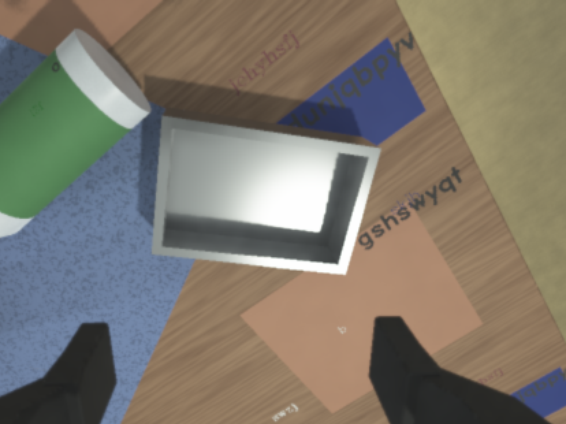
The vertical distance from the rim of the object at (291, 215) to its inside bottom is 3.1 cm.
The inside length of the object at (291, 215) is 12.6 cm.
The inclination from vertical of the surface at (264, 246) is 1 degree.
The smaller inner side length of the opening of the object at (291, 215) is 7.9 cm.
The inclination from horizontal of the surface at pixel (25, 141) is 7 degrees.
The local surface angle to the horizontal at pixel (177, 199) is 0 degrees.
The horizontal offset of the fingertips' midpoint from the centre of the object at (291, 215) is 3.0 cm.
